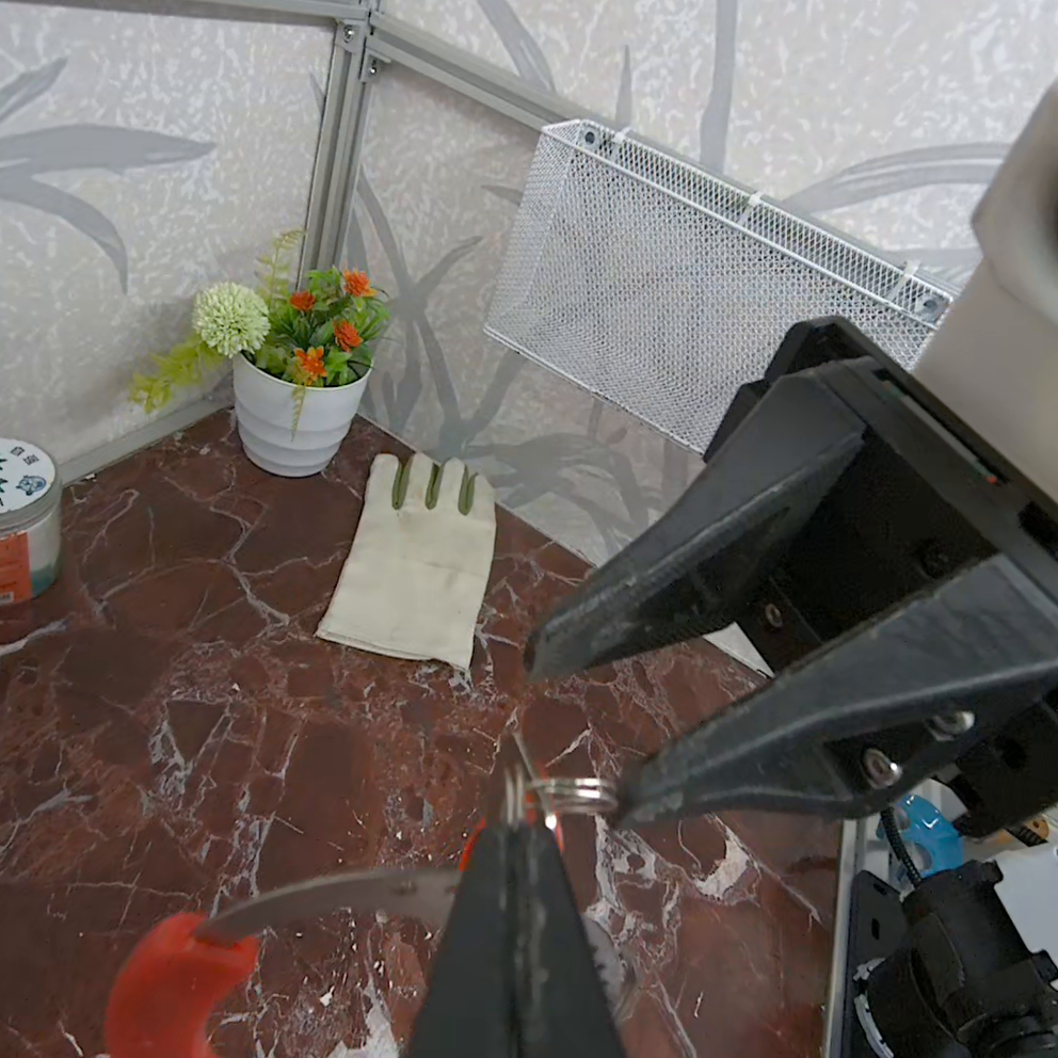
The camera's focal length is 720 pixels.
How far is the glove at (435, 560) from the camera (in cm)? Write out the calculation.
Real size ≈ 13.0 cm
Edge pixels: (353, 543), (488, 572)
Size in the image = √((488 − 353)² + (572 − 543)²) = 138 px
Depth = focal length × real size ÷ size in the image = 720 × 13.0 ÷ 138 = 67.8 cm
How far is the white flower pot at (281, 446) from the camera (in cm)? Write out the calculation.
Real size ≈ 10.5 cm
Edge pixels: (235, 413), (348, 427)
Size in the image = √((348 − 235)² + (427 − 413)²) = 114 px
Depth = focal length × real size ÷ size in the image = 720 × 10.5 ÷ 114 = 66.3 cm
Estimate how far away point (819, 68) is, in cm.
57.6
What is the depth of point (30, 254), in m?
0.550
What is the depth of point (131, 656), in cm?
52.6
